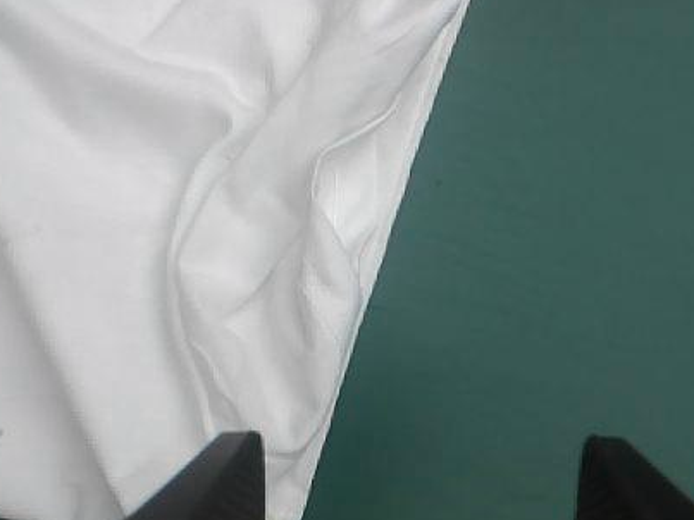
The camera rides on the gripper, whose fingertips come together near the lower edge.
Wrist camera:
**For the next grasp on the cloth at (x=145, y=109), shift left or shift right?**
Left

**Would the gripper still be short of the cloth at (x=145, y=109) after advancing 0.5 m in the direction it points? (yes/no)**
No

